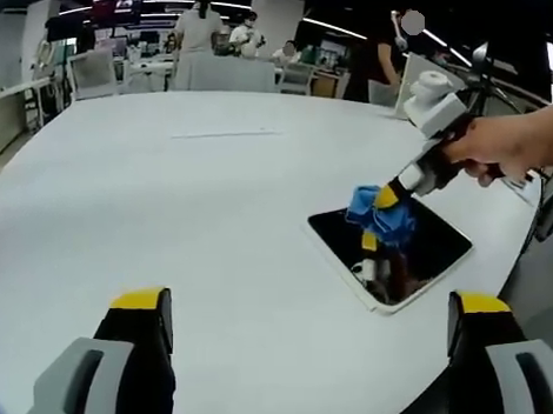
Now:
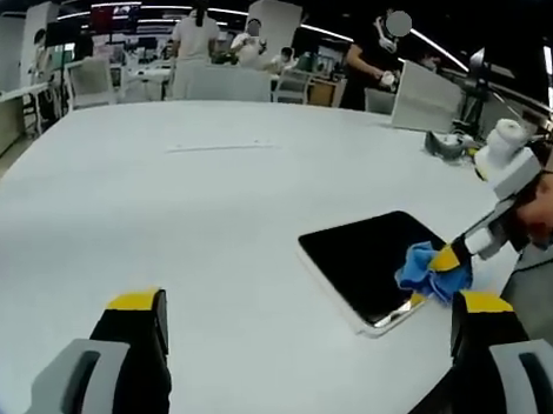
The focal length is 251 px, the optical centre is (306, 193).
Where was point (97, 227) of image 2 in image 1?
[101, 209]
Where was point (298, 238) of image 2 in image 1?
[307, 218]
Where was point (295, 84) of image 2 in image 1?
[299, 76]
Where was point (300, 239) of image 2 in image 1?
[310, 219]
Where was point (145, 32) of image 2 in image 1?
[147, 26]
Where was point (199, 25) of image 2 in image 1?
[202, 17]
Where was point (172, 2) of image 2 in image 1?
out of view
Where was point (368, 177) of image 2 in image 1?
[374, 163]
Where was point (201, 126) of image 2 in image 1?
[206, 114]
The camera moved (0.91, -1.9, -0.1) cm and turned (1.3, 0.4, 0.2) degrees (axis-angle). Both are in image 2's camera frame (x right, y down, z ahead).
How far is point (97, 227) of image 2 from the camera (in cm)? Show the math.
Same point in image 1: (101, 209)
Lens distortion: too large to triangulate
Depth ≈ 25.7 cm
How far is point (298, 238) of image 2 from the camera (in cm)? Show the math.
Same point in image 1: (307, 218)
Lens distortion: small
Without the rotation = (307, 218) rotated by (-1.3, -0.4, -0.2) degrees = (305, 224)
Disparity in y = 224 - 238 = -14 px
Pixels from centre = 224 - 193 = 31 px
Depth = (focal length × move down - pixels from centre × move ahead) / disparity = (251 × (-1.9) - 31 × (-0.1)) / (-14) = (-476.9 - (-3.1)) / (-14) = -473.8 / (-14) = 33.8 cm
